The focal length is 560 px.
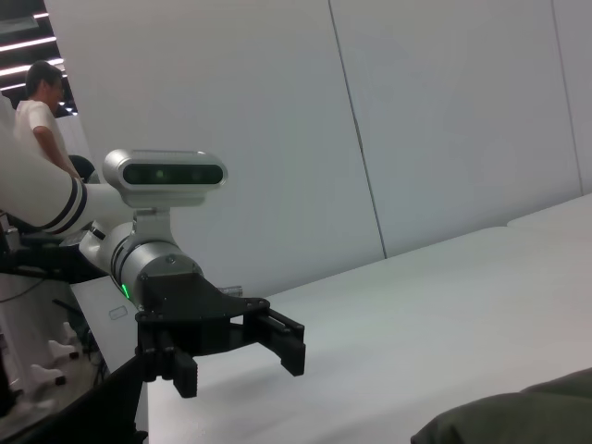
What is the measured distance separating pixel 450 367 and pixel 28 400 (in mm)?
2978

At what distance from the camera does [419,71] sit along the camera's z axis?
0.93 metres

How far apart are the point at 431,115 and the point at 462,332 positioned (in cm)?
49.0

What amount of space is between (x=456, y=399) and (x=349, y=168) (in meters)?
0.54

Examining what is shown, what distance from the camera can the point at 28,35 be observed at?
4.70 metres

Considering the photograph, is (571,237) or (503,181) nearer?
(571,237)

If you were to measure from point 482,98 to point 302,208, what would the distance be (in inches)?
14.52

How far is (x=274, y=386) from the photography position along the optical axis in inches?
21.65

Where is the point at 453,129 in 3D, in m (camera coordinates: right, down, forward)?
(0.260, -0.161, 0.965)

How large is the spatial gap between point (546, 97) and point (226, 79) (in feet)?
1.86

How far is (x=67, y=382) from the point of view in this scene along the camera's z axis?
3.07m

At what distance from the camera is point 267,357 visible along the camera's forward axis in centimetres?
63.0

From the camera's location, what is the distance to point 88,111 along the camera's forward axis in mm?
811

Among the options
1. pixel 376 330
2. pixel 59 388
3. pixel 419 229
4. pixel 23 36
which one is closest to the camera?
pixel 376 330

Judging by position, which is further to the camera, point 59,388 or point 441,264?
point 59,388

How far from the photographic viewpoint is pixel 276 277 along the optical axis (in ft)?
3.00

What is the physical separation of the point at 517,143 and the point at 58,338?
3.24 meters

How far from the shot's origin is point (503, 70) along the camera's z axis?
0.97m

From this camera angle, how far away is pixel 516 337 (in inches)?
20.43

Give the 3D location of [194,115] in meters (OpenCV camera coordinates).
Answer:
(-0.162, -0.163, 0.847)

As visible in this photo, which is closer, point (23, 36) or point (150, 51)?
point (150, 51)

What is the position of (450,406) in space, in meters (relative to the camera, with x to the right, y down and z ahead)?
(0.113, 0.140, 0.429)

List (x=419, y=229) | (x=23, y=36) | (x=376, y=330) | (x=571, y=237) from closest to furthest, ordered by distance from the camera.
(x=376, y=330), (x=571, y=237), (x=419, y=229), (x=23, y=36)
